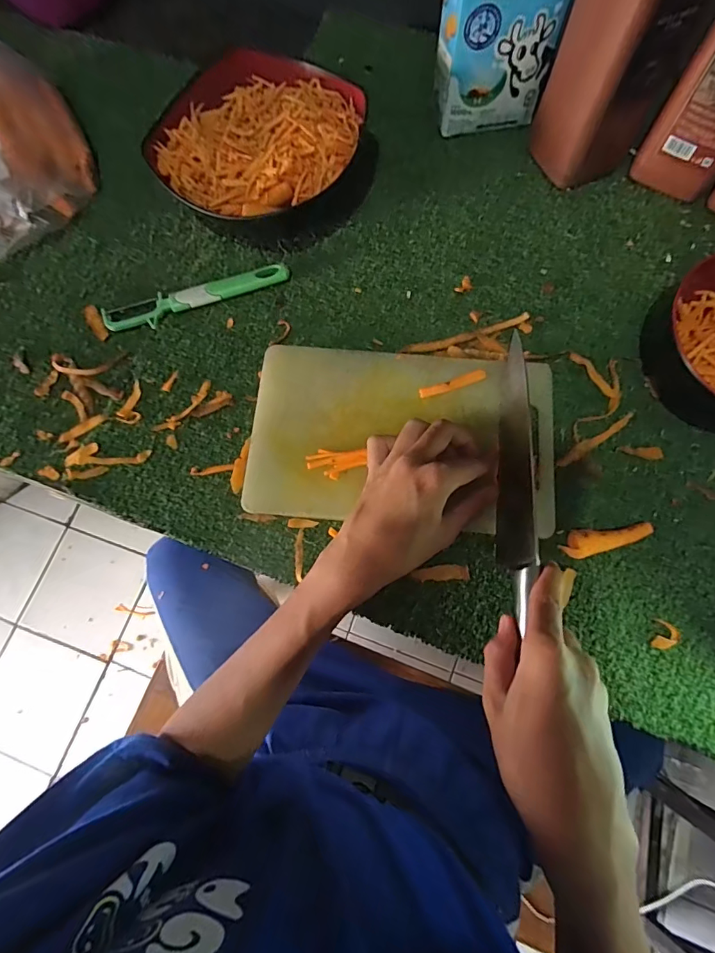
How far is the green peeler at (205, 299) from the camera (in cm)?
42.7
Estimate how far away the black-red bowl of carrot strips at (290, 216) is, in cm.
43.7
